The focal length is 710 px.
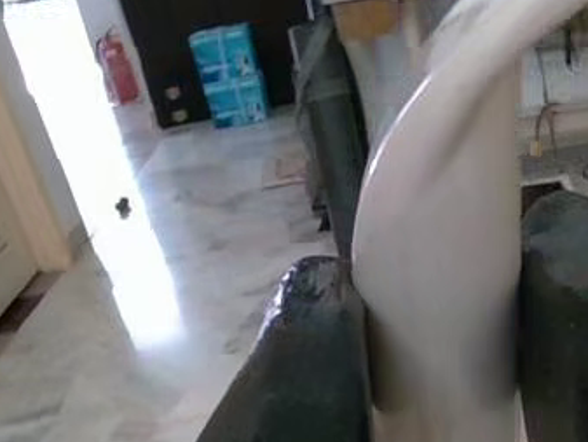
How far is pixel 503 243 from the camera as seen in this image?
78 mm

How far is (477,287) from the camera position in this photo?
0.078 meters

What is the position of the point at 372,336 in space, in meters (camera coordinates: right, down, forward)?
(0.010, 0.014, 0.085)

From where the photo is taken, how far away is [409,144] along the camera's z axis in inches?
2.86

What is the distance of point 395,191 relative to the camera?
7.5 centimetres

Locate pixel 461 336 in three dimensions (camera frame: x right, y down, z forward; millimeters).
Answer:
(20, 13, 81)

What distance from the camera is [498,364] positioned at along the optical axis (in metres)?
0.084

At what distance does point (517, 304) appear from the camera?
0.082 metres

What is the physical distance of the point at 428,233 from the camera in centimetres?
7.5

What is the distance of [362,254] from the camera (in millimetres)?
83

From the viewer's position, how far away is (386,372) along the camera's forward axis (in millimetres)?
87

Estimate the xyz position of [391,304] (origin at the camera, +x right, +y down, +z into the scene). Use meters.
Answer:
(0.011, 0.010, 0.081)
